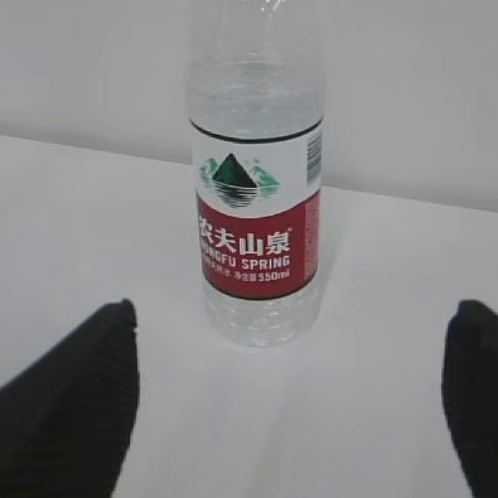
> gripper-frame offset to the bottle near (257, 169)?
Left by 1.0 cm, then down by 2.9 cm, then forward by 15.2 cm.
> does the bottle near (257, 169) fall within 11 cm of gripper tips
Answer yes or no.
No.
